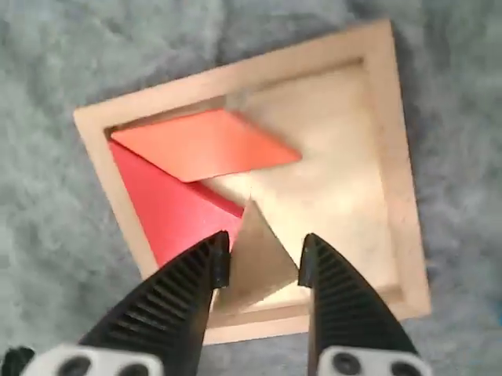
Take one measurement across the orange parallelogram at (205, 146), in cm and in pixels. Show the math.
Actual span ~ 2.6 cm
Opposite edges: (199, 113), (211, 176)
Span in pixels = sqrt((211 - 199)**2 + (176 - 113)**2) = 64 px
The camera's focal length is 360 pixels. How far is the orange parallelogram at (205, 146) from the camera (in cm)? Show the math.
Depth = focal length * actual span / span in pixels = 360 * 2.6 / 64 = 14.6 cm
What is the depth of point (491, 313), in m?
0.160
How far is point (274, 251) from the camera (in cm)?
11.9
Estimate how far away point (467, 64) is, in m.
0.127
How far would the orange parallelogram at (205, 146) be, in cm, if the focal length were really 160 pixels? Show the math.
Depth = focal length * actual span / span in pixels = 160 * 2.6 / 64 = 6.5 cm
